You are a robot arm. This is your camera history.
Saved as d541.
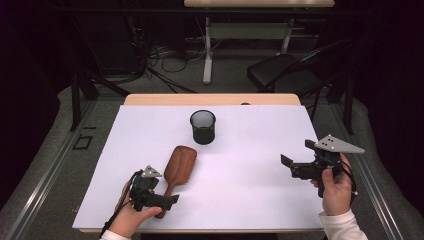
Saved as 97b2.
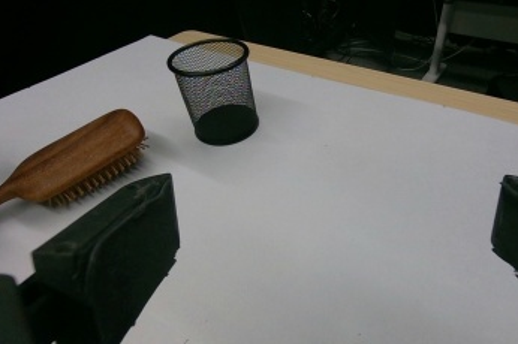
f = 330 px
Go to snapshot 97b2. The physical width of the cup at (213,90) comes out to 76 mm.
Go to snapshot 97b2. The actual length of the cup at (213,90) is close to 124 mm.
